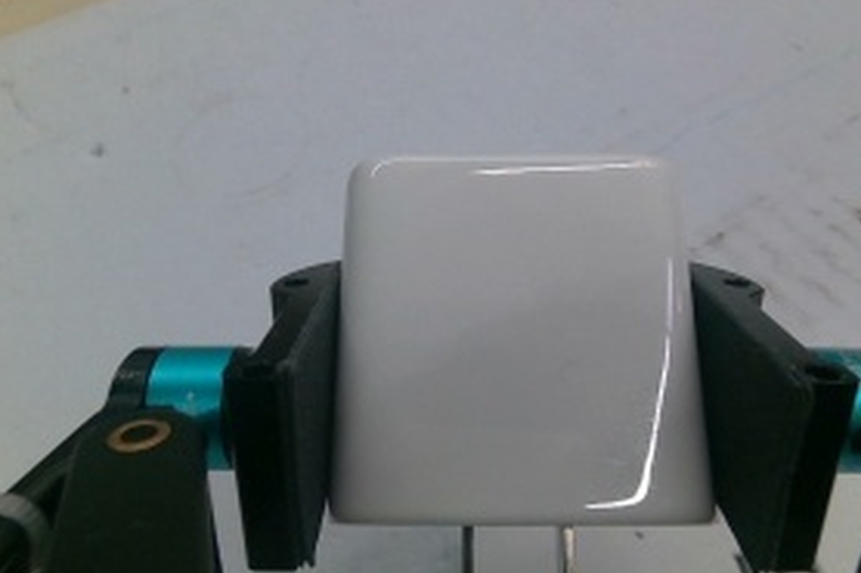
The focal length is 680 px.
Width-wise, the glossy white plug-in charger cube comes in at 0.041 metres.
